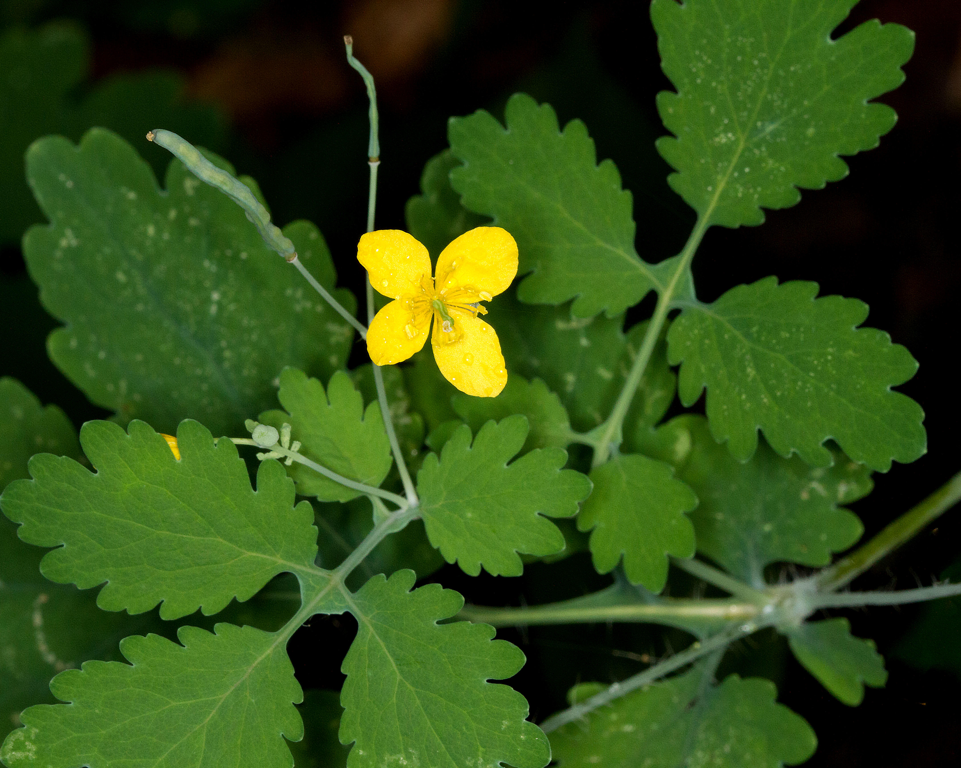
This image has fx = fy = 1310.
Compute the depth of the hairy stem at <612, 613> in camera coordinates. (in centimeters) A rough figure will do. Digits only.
21
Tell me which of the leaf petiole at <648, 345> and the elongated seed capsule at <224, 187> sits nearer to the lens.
elongated seed capsule
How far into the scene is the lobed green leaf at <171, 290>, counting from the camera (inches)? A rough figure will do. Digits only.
8
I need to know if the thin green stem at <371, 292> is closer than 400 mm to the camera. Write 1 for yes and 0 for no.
1
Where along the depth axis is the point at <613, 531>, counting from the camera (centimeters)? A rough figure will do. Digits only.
19
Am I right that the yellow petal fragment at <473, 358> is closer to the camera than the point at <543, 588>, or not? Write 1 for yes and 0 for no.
1
